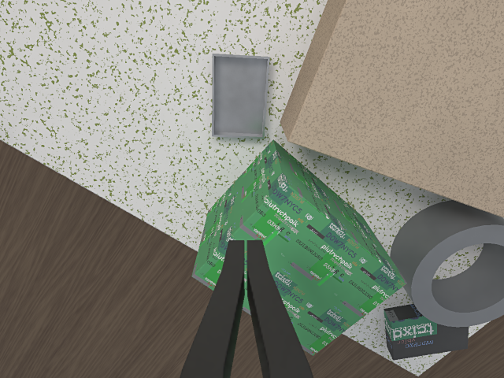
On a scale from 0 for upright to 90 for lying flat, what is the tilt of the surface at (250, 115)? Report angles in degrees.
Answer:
90°
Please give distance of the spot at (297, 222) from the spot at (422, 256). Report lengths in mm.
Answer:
145 mm
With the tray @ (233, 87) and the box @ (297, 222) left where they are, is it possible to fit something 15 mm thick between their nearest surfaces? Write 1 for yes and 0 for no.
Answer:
0
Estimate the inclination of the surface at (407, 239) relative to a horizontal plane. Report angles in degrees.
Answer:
90°
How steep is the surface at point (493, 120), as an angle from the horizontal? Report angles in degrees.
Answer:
0°
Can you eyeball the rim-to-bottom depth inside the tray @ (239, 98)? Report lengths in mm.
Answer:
10 mm
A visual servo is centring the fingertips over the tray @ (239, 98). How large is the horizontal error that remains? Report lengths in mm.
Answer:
42 mm
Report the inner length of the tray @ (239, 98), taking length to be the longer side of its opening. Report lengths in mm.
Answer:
61 mm
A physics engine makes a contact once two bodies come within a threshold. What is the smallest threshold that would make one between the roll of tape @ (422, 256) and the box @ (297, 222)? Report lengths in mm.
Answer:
42 mm
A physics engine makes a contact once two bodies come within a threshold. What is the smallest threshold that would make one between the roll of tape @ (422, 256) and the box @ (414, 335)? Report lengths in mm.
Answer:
9 mm
